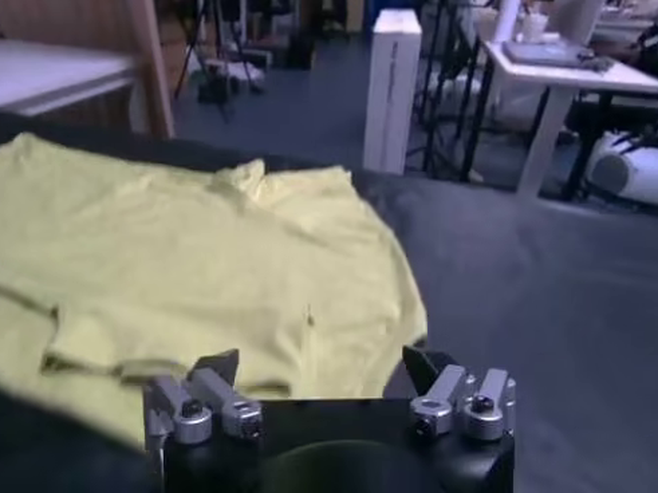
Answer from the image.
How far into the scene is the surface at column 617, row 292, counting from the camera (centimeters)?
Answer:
39.5
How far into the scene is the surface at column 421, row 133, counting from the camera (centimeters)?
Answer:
331.8
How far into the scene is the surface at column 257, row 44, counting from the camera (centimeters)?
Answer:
504.4
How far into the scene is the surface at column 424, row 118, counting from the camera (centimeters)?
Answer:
346.5
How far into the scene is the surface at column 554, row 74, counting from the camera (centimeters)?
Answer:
115.6
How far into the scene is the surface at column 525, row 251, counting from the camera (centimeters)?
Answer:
44.2
